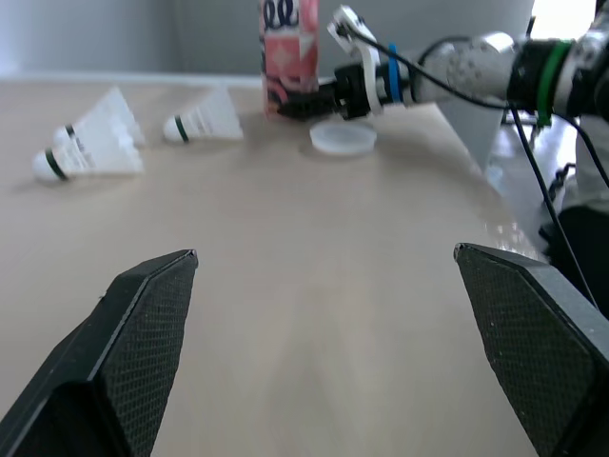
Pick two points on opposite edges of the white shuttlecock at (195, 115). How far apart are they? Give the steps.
Actual size ~ 6.6 cm
Endpoints: (171, 117), (235, 112)
Size in the image = sqrt((235 - 171)**2 + (117 - 112)**2) = 64 px
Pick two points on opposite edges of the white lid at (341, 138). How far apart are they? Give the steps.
Actual size ~ 6.6 cm
Endpoints: (311, 137), (374, 140)
Size in the image = sqrt((374 - 311)**2 + (140 - 137)**2) = 63 px
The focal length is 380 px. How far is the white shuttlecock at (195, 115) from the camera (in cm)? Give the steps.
Distance from the camera = focal length * actual size / size in the image = 380 * 6.6 / 64 = 39.2 cm
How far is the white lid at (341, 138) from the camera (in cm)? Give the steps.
Distance from the camera = focal length * actual size / size in the image = 380 * 6.6 / 63 = 39.8 cm
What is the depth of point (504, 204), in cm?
29.0
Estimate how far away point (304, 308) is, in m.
0.189
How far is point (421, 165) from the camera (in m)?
0.352
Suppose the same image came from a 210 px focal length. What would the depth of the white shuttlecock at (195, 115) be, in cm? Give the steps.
Distance from the camera = focal length * actual size / size in the image = 210 * 6.6 / 64 = 21.7 cm
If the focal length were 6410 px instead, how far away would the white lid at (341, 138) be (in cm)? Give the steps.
Distance from the camera = focal length * actual size / size in the image = 6410 * 6.6 / 63 = 671.5 cm
